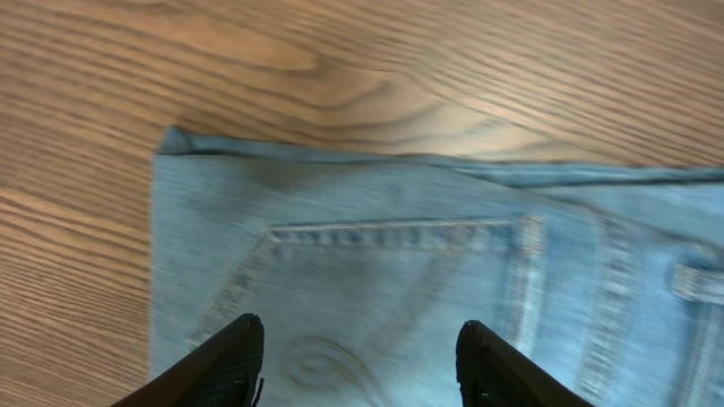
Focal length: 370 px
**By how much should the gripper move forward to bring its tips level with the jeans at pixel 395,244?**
approx. 104 millimetres

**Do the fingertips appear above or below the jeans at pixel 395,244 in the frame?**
below

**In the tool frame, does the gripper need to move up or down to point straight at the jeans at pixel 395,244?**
down

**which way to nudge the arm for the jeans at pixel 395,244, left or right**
right

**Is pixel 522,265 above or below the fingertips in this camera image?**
above

